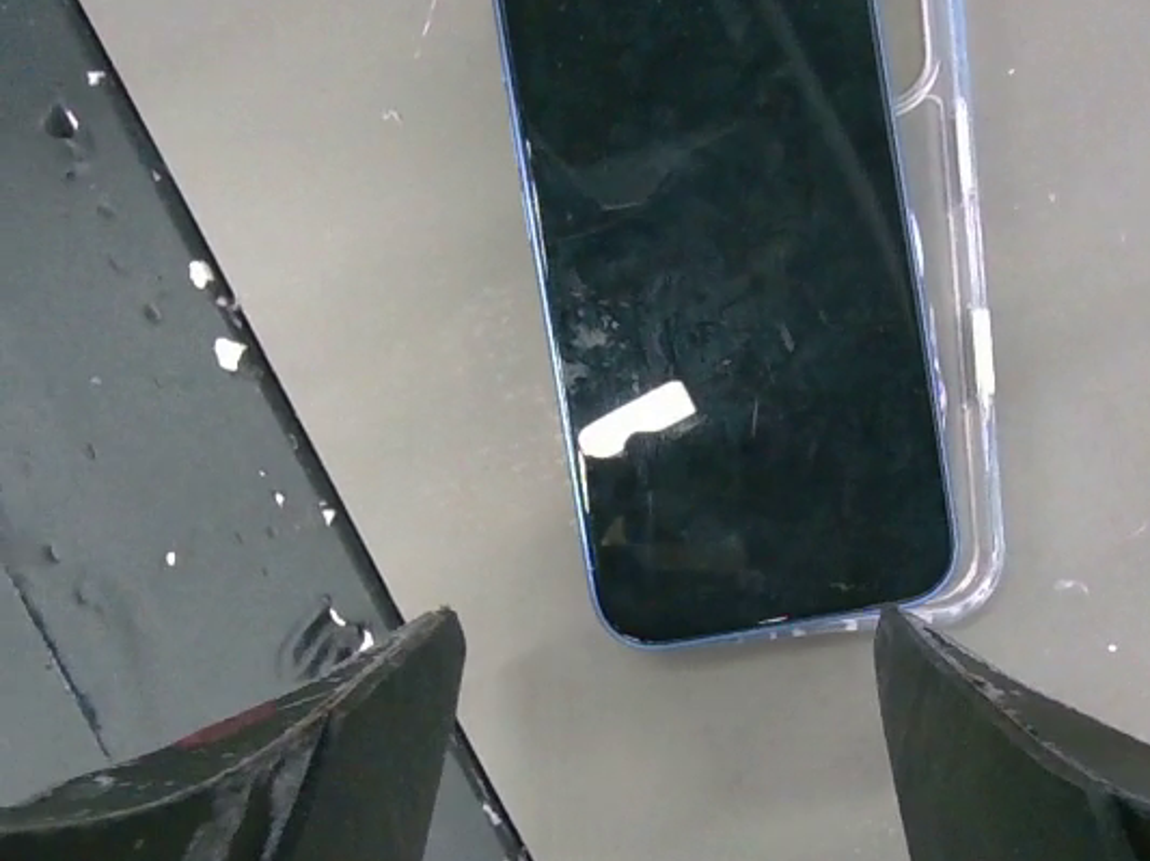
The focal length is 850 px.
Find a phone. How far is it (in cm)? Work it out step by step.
Position in the image: (726, 251)
Endpoints: (547, 326), (918, 270)
Apparent size = sqrt((918 - 547)**2 + (326 - 270)**2) = 375 px
Physical size ~ 7.0 cm
Distance from the camera = focal length * physical size / apparent size = 850 * 7.0 / 375 = 15.9 cm
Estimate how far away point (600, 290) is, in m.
0.16
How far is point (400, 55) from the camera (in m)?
0.17
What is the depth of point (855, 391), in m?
0.16
